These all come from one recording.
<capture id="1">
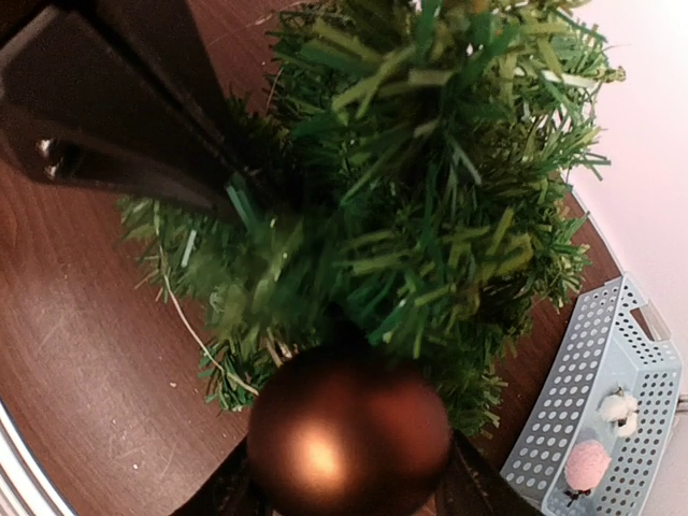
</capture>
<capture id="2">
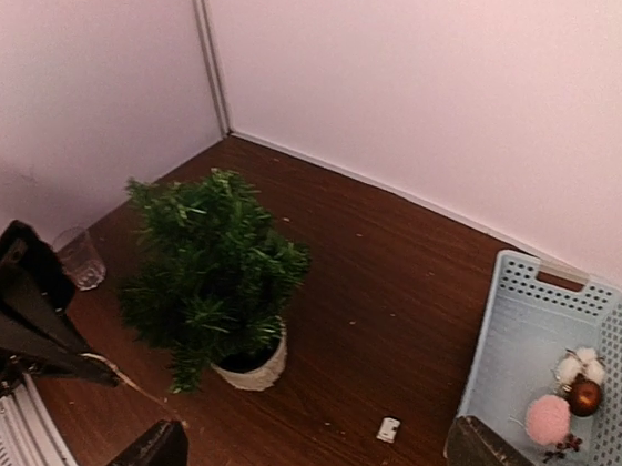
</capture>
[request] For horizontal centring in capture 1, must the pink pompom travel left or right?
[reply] left
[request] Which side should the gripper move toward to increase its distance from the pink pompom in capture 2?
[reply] left
